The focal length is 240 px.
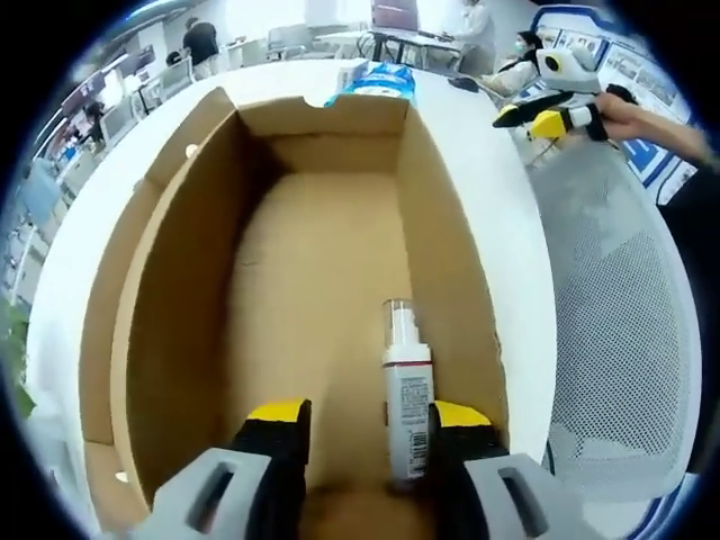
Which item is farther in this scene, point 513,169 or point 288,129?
point 513,169

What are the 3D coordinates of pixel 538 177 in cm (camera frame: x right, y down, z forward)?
(26.6, -18.4, 27.3)

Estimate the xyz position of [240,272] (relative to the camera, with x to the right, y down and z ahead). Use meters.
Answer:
(-0.105, -0.016, 0.170)

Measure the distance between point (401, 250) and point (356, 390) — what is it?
11.3 cm

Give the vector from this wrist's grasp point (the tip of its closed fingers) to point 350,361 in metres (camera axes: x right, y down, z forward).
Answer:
(-0.011, -0.005, 0.029)

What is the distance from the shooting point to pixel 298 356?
0.498ft

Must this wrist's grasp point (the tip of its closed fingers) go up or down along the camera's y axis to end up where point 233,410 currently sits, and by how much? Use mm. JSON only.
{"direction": "down", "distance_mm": 30}

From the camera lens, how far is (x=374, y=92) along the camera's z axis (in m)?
0.247

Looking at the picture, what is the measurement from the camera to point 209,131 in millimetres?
150

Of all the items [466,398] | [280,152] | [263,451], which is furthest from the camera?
[280,152]

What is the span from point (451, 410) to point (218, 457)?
0.093 meters

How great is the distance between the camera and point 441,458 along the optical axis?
6.4cm

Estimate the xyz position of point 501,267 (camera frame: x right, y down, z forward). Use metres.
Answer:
(0.123, -0.024, 0.198)

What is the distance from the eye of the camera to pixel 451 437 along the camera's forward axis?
0.072m

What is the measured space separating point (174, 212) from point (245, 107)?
11.3 cm

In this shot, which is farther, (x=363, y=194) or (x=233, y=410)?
(x=363, y=194)

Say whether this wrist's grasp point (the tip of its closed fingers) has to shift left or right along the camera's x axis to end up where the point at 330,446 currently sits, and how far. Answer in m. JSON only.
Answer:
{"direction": "left", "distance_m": 0.024}

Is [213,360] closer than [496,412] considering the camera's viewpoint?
No

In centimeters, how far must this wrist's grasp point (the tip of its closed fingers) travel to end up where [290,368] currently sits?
5.6

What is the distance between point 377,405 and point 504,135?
1.580 feet

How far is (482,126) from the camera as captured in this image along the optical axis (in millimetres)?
320

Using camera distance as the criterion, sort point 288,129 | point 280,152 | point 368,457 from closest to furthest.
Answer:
1. point 368,457
2. point 288,129
3. point 280,152

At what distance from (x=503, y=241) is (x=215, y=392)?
0.941 feet

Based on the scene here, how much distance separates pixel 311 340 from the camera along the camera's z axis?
157 millimetres

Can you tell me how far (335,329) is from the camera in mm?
161

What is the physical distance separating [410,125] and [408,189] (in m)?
0.056

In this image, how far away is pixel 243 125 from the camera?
0.146 m
